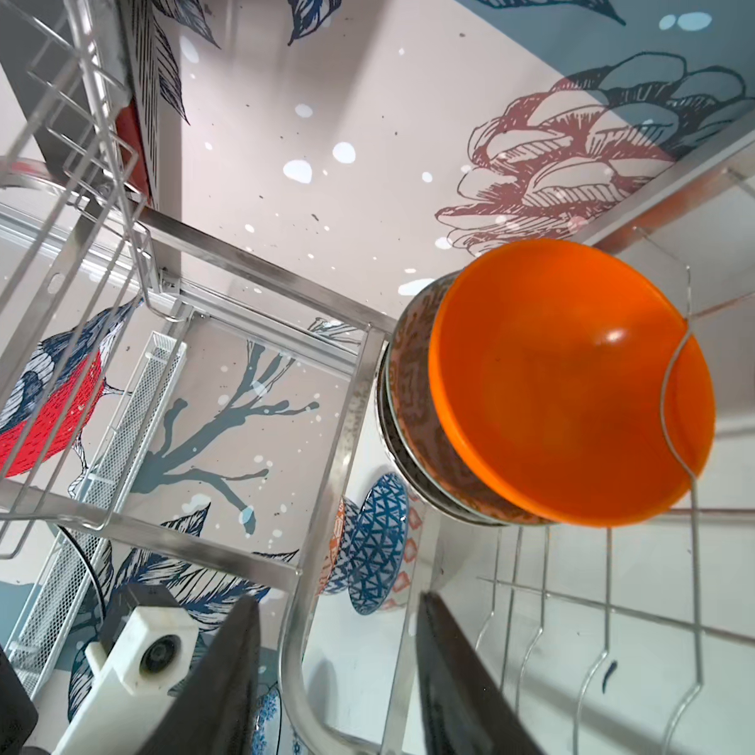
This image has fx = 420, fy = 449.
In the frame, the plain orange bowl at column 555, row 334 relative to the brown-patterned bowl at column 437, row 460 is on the right.
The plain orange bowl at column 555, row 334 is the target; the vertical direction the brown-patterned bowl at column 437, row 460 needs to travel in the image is up.
